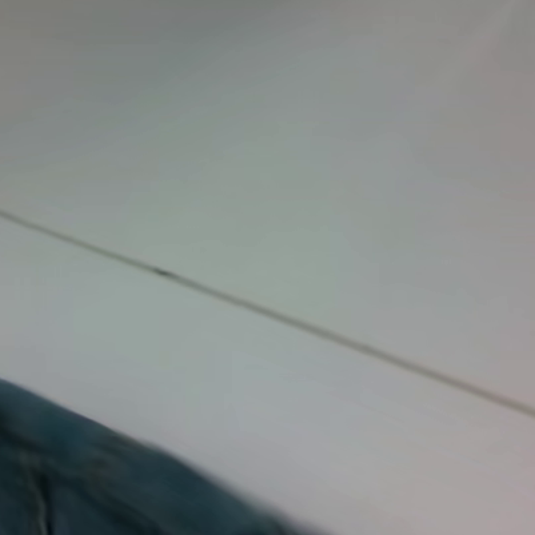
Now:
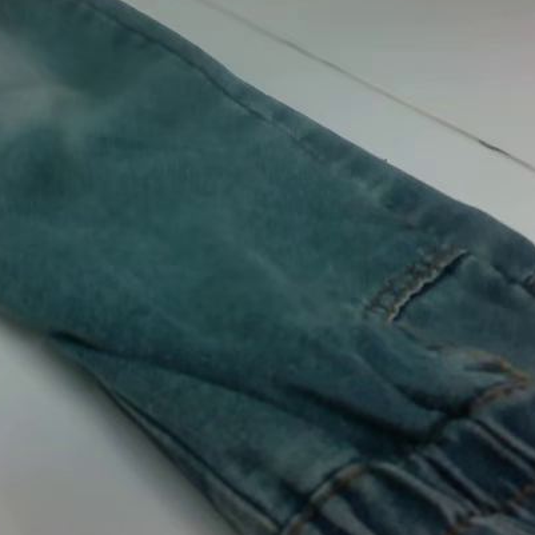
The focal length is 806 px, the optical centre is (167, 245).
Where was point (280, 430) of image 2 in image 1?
out of view
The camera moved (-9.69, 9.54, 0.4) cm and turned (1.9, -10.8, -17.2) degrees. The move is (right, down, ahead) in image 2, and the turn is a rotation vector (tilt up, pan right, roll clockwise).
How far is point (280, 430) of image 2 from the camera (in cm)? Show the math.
Match in image 1: out of view, so can't triangulate
Estimated depth: about 25.0 cm
